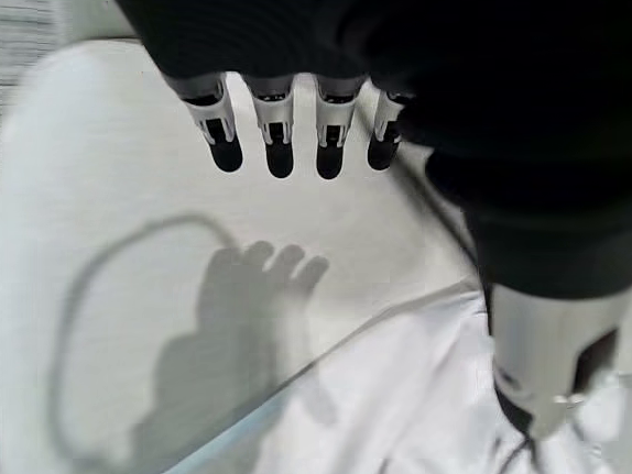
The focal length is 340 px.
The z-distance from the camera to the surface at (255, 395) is twenty centimetres.
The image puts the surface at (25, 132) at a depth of twenty-two centimetres.
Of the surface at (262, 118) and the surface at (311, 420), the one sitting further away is the surface at (311, 420).
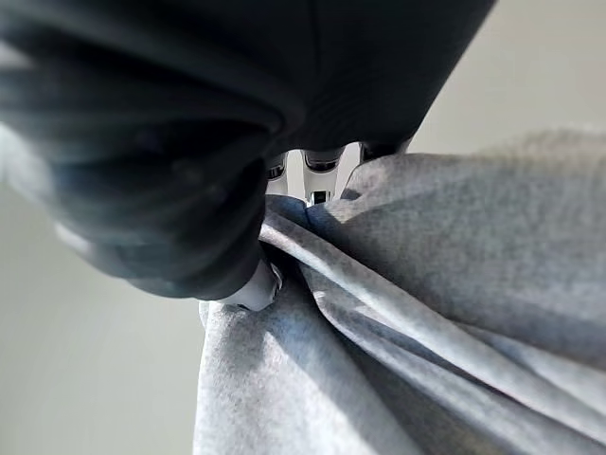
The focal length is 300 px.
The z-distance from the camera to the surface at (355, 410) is ten centimetres.
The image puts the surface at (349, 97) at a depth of seven centimetres.
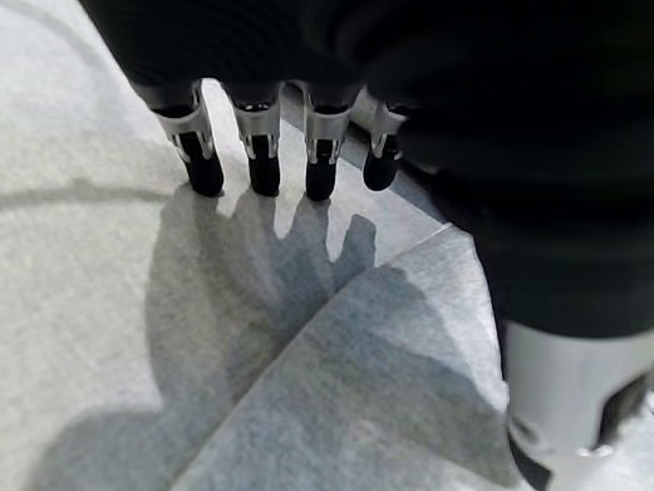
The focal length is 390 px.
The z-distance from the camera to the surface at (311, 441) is ten centimetres.
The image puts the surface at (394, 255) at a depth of eighteen centimetres.
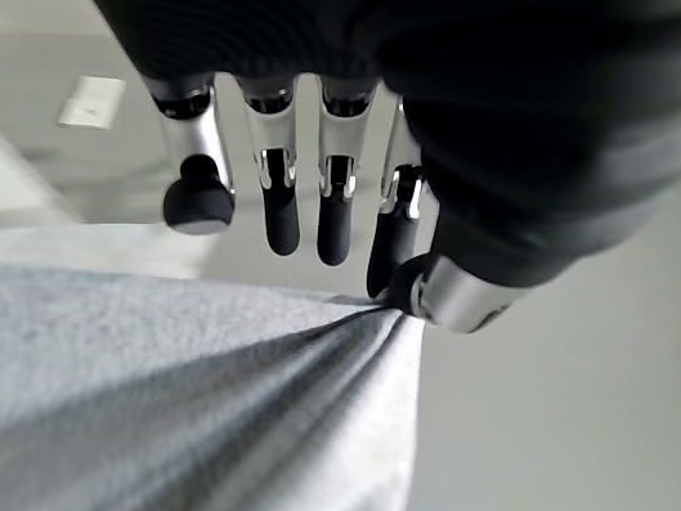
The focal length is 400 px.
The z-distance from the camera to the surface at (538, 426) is sixty centimetres.
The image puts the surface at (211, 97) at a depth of thirteen centimetres.
